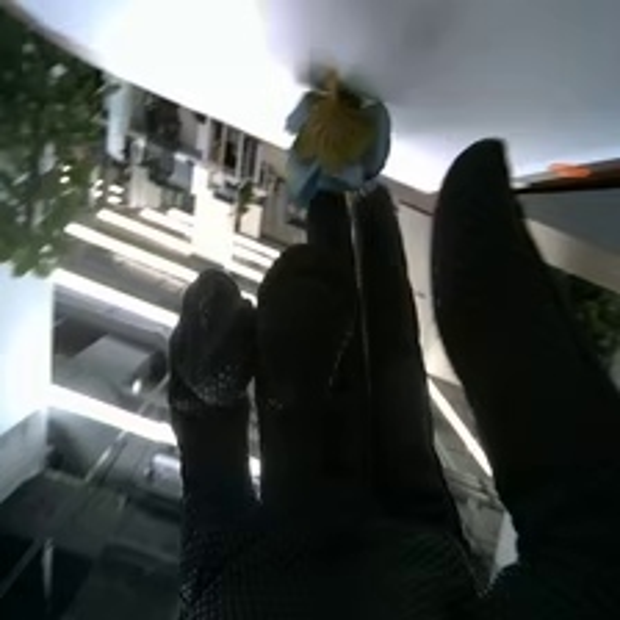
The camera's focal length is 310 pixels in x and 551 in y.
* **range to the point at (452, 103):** 11.3 centimetres.
